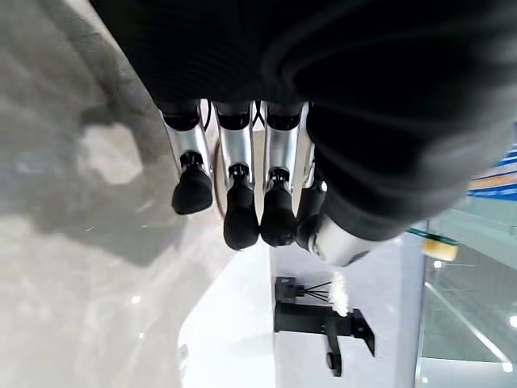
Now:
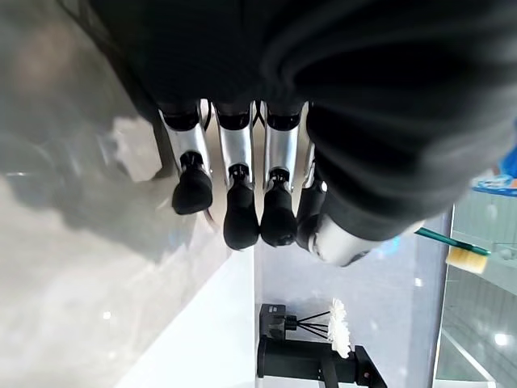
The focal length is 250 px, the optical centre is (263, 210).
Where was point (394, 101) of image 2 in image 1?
on the gripper
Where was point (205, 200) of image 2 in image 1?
on the gripper
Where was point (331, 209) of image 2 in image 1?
on the gripper
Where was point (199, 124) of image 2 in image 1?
on the gripper
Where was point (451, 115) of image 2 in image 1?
on the gripper
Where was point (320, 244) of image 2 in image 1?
on the gripper
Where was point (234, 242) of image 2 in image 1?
on the gripper
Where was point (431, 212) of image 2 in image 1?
on the gripper
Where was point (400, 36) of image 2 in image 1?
on the gripper
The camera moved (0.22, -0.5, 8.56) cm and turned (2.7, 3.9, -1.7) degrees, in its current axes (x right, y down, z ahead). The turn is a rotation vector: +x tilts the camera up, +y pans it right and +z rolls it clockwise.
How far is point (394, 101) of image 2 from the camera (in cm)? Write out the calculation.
In image 1: it moves with the camera, so can't triangulate
Depth by eye ~ 4.6 cm
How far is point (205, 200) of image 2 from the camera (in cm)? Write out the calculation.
In image 1: it moves with the camera, so can't triangulate
Depth by eye ~ 12.2 cm
